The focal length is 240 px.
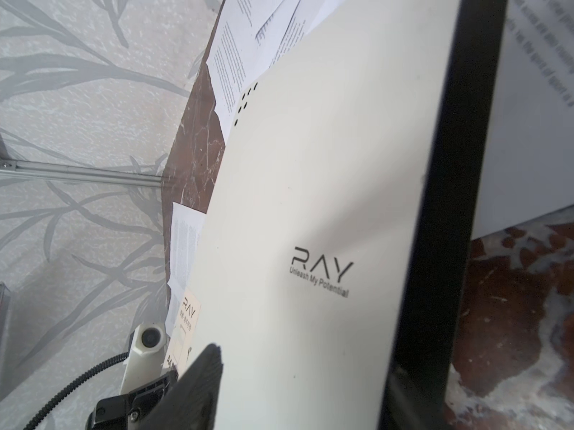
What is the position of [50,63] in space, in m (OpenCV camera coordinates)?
(-0.456, -0.274, 0.475)

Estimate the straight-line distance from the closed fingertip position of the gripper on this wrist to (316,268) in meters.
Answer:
0.03

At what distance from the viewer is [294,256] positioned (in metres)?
0.12

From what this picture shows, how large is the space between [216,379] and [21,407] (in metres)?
0.81

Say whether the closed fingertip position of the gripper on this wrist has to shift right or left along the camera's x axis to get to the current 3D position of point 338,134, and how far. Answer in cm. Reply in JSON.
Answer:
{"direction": "right", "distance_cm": 2.4}

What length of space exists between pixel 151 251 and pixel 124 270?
0.293 ft

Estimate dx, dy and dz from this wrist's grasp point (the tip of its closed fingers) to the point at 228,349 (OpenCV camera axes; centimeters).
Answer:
(-3.6, 2.7, 5.7)

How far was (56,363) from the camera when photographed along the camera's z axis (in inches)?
23.60

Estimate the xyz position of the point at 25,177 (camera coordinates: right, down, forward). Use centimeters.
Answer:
(-73.3, -9.8, 68.8)

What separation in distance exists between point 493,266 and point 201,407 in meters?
0.14

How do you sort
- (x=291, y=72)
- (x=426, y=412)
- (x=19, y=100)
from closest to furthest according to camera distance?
(x=426, y=412)
(x=291, y=72)
(x=19, y=100)

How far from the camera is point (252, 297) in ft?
0.47

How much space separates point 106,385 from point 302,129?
829 mm

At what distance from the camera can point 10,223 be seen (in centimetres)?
64.2

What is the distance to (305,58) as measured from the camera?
0.16 meters

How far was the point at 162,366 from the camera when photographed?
292mm

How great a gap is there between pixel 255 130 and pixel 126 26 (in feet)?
1.45

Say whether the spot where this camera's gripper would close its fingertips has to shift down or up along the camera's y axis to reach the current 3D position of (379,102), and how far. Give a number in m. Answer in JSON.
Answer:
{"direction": "up", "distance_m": 0.092}

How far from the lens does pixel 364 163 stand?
9.4 centimetres

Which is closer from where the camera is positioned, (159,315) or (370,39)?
(370,39)

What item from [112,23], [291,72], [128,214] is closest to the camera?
[291,72]

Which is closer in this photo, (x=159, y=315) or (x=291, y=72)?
(x=291, y=72)

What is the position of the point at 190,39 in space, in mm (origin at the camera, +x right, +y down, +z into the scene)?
(-191, -325, 486)

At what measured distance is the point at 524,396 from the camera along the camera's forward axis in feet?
0.35

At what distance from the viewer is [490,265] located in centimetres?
11.6

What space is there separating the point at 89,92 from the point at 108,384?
67.8cm

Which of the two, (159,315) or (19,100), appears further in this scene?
(159,315)
